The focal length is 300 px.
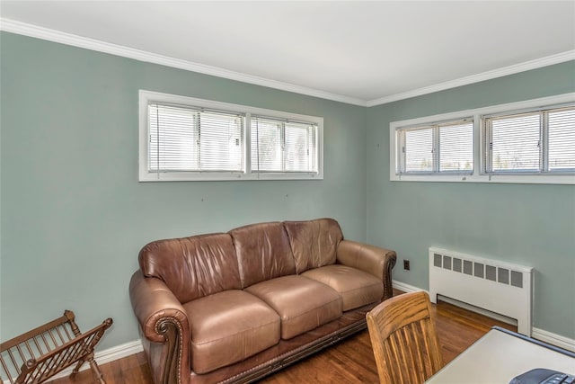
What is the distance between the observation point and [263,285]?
2621mm

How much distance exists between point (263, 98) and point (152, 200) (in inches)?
60.3

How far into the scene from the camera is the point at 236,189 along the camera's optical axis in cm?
301

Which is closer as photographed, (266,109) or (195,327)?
(195,327)

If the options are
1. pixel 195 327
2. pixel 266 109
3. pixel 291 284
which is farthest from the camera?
pixel 266 109

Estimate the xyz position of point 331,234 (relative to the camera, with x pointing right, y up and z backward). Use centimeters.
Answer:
(50, -49, -343)

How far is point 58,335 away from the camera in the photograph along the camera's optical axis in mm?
2152

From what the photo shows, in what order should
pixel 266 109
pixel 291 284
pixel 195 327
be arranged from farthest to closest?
pixel 266 109 > pixel 291 284 > pixel 195 327

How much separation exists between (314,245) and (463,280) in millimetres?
1597

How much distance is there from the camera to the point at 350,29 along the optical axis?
2.09 meters

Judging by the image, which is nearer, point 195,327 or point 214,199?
point 195,327

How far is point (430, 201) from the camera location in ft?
11.4

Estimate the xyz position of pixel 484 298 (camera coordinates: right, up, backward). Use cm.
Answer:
(197, -106, -296)

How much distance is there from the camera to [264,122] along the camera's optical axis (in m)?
3.20

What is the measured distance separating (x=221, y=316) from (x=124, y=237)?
108cm

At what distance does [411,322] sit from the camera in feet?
3.92

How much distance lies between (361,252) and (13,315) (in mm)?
2878

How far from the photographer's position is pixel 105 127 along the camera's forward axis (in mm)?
2336

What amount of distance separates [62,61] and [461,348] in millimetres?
3884

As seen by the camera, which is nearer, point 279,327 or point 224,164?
point 279,327

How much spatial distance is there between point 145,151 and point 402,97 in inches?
118

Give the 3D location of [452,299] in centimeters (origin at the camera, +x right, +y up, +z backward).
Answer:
(183, -120, -331)

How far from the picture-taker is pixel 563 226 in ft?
8.42
